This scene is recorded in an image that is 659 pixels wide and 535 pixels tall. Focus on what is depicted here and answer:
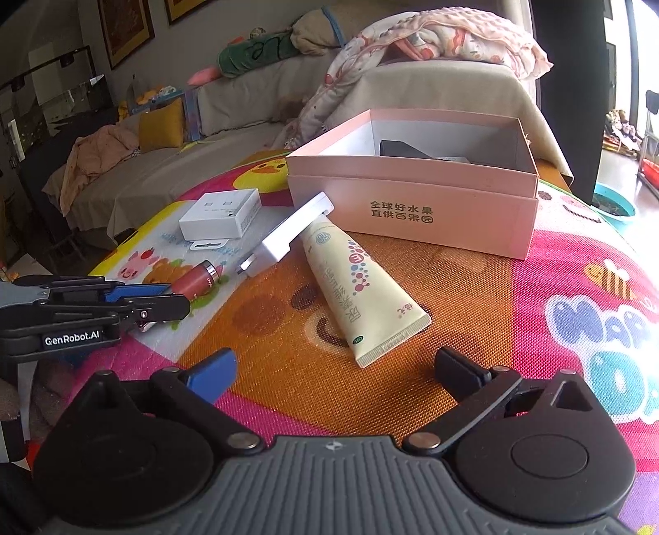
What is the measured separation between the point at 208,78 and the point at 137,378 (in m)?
1.540

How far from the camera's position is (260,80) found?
108.9cm

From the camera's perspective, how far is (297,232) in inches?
8.81

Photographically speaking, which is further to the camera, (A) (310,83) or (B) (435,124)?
(A) (310,83)

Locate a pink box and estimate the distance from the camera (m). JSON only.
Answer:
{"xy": [412, 197], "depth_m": 0.212}

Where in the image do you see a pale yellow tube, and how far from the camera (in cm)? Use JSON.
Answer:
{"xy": [363, 288], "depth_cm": 18.0}

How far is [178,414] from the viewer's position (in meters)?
0.065

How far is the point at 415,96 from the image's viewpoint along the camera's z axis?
1.307 feet

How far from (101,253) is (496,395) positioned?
2.019m

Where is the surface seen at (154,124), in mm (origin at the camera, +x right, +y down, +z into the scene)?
(-998, -855, 1359)

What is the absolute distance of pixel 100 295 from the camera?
18.2 centimetres

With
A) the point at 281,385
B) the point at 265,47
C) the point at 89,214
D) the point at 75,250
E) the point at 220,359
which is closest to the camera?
the point at 220,359

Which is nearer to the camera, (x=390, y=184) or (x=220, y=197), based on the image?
(x=390, y=184)

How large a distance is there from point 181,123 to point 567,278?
5.608 feet

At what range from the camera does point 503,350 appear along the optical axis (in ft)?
0.486

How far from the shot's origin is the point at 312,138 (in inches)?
22.48

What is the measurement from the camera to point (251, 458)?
0.159ft

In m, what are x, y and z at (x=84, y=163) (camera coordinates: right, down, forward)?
(-1.611, -0.739, 1.408)

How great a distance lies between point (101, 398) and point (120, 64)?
108.76 inches
